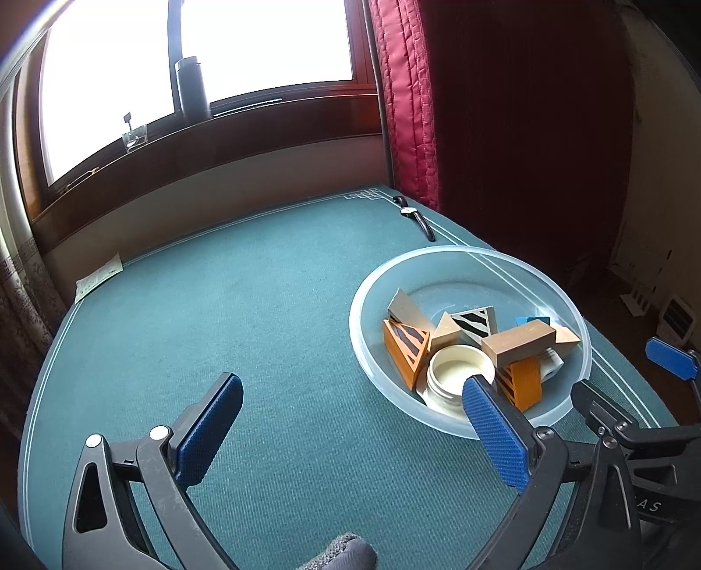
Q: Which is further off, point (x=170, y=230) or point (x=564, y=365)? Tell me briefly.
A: Probably point (x=170, y=230).
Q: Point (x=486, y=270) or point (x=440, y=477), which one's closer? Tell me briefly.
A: Going with point (x=440, y=477).
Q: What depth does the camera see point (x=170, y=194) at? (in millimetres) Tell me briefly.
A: I'd estimate 491 mm.
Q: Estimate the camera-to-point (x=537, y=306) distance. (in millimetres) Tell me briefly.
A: About 255 mm from the camera.
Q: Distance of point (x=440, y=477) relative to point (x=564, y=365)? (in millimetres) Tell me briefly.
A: Close to 156 mm.
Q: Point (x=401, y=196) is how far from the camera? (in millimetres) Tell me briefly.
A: Its depth is about 502 mm.
